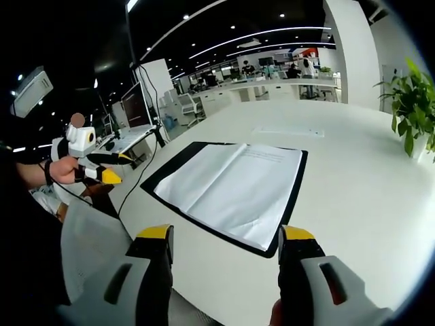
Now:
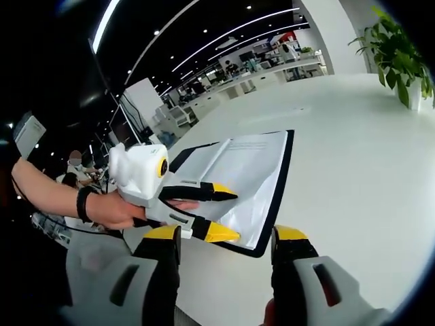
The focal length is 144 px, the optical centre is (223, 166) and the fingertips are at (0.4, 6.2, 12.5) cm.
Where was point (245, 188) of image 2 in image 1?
[261, 197]
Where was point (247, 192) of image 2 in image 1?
[263, 201]
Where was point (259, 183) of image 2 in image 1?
[274, 195]
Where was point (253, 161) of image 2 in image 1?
[269, 172]
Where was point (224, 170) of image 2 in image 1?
[240, 175]
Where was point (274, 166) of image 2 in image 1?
[288, 183]
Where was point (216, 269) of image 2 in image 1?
[223, 262]
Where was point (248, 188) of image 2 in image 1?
[263, 197]
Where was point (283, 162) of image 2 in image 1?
[295, 181]
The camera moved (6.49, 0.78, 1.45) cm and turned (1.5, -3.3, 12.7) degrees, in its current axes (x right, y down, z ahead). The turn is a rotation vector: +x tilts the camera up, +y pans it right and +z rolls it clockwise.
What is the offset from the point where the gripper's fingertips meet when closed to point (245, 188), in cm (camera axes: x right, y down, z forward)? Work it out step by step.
Match in image 1: (261, 197)
Lens distortion: small
Without the rotation = (261, 197) rotated by (-1.5, 3.3, -12.7) degrees = (277, 191)
Disparity in x = 277 - 245 = 32 px
Pixels from centre = 277 - 223 = 54 px
Depth = (focal length * move right - pixels from centre * move ahead) / disparity = (144 * 6.49 - 54 * 1.45) / 32 = (934.56 - 78.3) / 32 = 856.26 / 32 = 26.8 cm
Right of the camera ≈ 4.3 cm
Down from the camera ≈ 4.3 cm
From the fingertips = (right, down, depth) - fingertips = (4.3, 4.3, 26.8) - (0.4, 6.2, 12.5) = (3.9, -1.9, 14.3) cm
Between the fingers? no
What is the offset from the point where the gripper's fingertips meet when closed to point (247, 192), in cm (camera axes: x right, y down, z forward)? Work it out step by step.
Match in image 1: (263, 201)
Lens distortion: too large to triangulate
Depth by eye ≈ 24.7 cm
Right of the camera ≈ 4.3 cm
Down from the camera ≈ 4.7 cm
From the fingertips = (right, down, depth) - fingertips = (4.3, 4.7, 24.7) - (0.4, 6.2, 12.5) = (3.9, -1.5, 12.2) cm
Between the fingers? no
